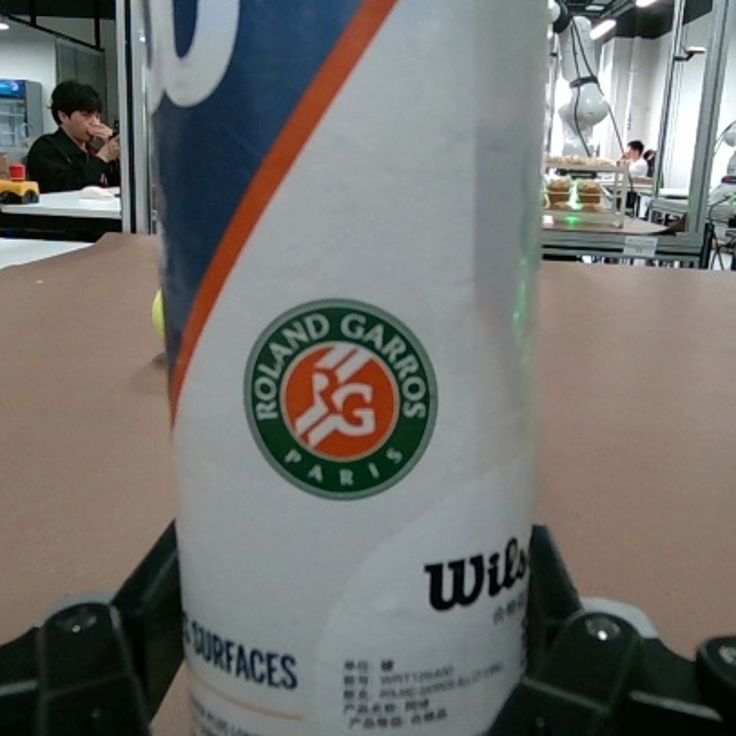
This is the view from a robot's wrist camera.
How far away from the viewer does the can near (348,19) sit?
Options: 16.6 cm | 9.5 cm
9.5 cm
